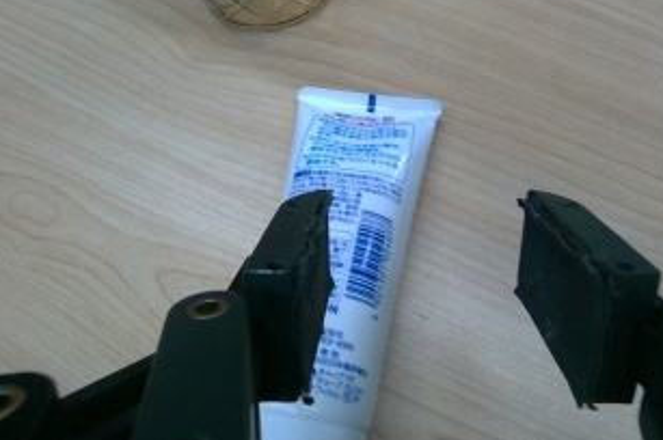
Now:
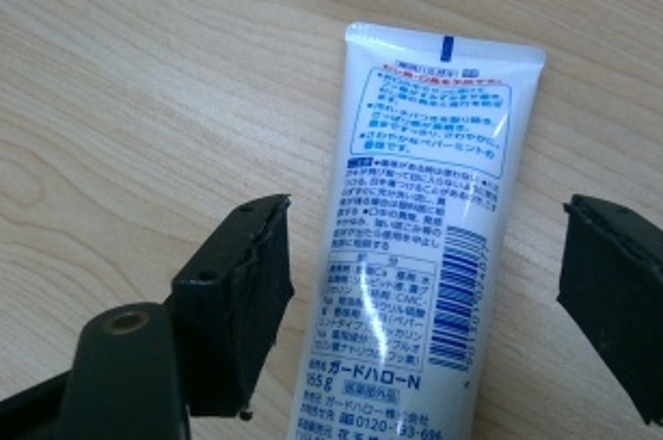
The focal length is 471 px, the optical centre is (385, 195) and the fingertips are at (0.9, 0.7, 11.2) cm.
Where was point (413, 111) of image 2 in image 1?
[343, 141]
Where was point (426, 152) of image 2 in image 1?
[350, 165]
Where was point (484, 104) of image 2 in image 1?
[395, 136]
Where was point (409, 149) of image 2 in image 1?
[338, 163]
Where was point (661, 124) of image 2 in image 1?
[530, 151]
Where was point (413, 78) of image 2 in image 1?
[346, 122]
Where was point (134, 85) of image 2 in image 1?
[138, 136]
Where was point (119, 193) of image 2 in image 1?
[120, 213]
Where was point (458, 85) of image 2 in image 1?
[378, 126]
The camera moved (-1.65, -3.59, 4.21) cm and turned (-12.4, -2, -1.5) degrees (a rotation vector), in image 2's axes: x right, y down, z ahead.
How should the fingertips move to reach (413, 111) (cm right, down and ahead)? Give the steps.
In image 1: (343, 141)
Lens distortion: small
With the camera's turn undone = (343, 141) rotated by (12.4, 2, 1.5) degrees = (361, 33)
Parallax in y = 33 - 111 = -78 px
Pixels from centre = 33 - 195 = -162 px
Depth = (focal length * move down - pixels from centre * move ahead) / parallax = (471 * (-3.59) - (-162) * 4.21) / (-78) = (-1690.89 - (-682.02)) / (-78) = -1008.87 / (-78) = 12.9 cm
Right of the camera = (x - centre x) * depth / focal length = (413 - 385) * 12.9 / 471 = 0.8 cm
Down from the camera = (y - centre y) * depth / focal length = (111 - 195) * 12.9 / 471 = -2.3 cm
Offset = (right, down, depth) - fingertips = (0.8, -2.3, 12.9) - (0.9, 0.7, 11.2) = (-0.1, -3.0, 1.7) cm
Between the fingers? no
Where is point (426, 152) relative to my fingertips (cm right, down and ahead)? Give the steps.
In image 1: (350, 165)
Lens distortion: small
With the camera's turn undone = (350, 165) rotated by (12.4, 2, 1.5) degrees = (368, 59)
Parallax in y = 59 - 152 = -93 px
Pixels from centre = 59 - 195 = -136 px
Depth = (focal length * move down - pixels from centre * move ahead) / parallax = (471 * (-3.59) - (-136) * 4.21) / (-93) = (-1690.89 - (-572.56)) / (-93) = -1118.33 / (-93) = 12.0 cm
Right of the camera = (x - centre x) * depth / focal length = (426 - 385) * 12.0 / 471 = 1.0 cm
Down from the camera = (y - centre y) * depth / focal length = (152 - 195) * 12.0 / 471 = -1.1 cm
Offset = (right, down, depth) - fingertips = (1.0, -1.1, 12.0) - (0.9, 0.7, 11.2) = (0.1, -1.8, 0.8) cm
Between the fingers? maybe
